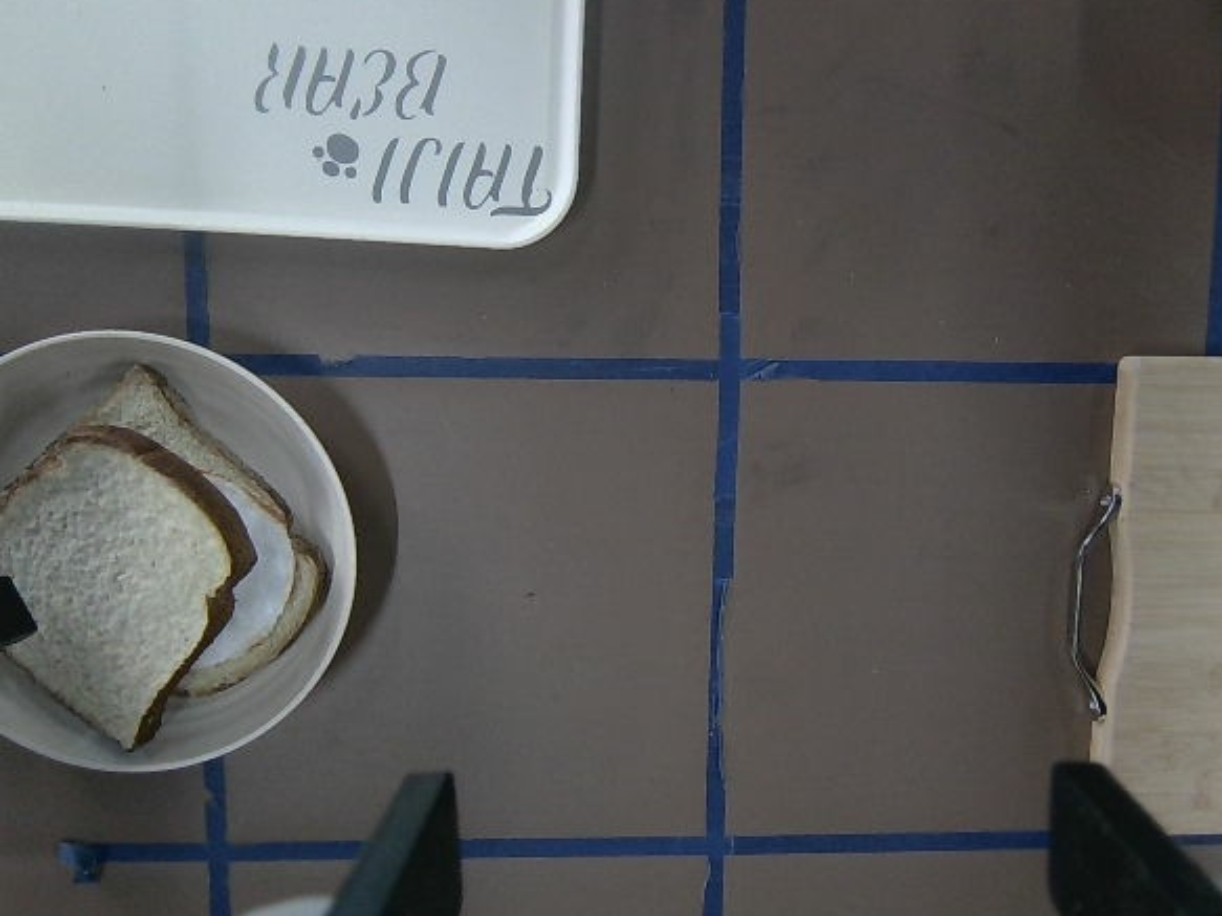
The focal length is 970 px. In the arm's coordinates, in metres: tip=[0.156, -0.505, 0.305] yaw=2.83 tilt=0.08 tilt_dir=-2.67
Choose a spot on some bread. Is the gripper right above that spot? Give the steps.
Bread: pixel (128, 554)
Spot straight below the gripper: (666, 523)
Offset right in the picture ≈ -0.243 m
Offset up in the picture ≈ -0.006 m
Picture right, in the arm's axes = (cos(yaw), sin(yaw)) = (cos(2.83), sin(2.83)) = (-0.952, 0.307)
Picture up, in the arm's axes = (-sin(yaw), cos(yaw)) = (-0.307, -0.952)
Move = offset right × picture right + offset up × picture up = -0.243 × (-0.952, 0.307) + (-0.006) × (-0.307, -0.952) = (0.233, -0.069) m
Goal = tip + move = (0.156, -0.505) + (0.233, -0.069) = (0.389, -0.574) m
Length of the move = √(0.233² + (-0.069)²) = 0.243 m
Lined up (within 0.02 m)? 0.243 ≥ 0.02, so no
